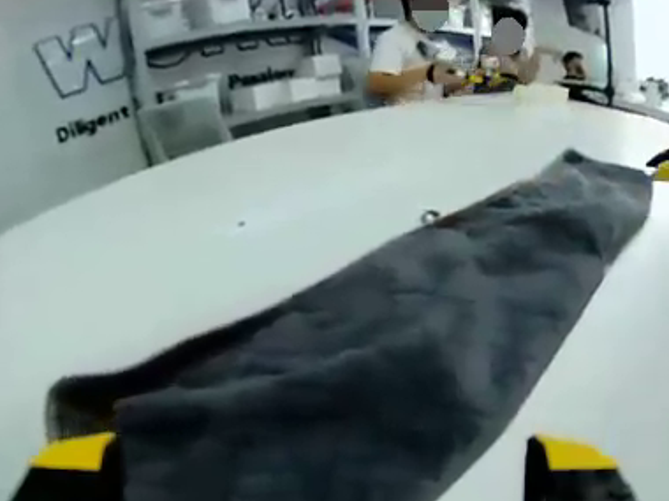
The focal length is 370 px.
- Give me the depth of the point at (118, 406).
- 16.8 cm
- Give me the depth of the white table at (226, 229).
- 41.8 cm
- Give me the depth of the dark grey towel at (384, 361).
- 18.6 cm
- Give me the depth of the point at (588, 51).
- 382.8 cm
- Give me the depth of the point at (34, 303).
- 32.7 cm
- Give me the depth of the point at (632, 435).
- 13.0 cm
